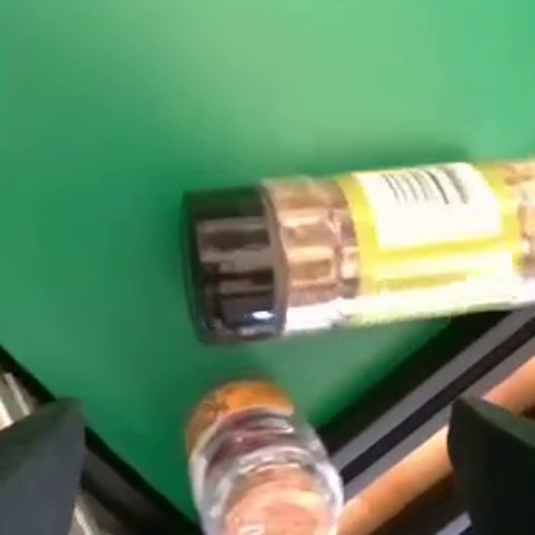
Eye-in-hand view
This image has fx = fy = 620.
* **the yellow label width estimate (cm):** 4.9
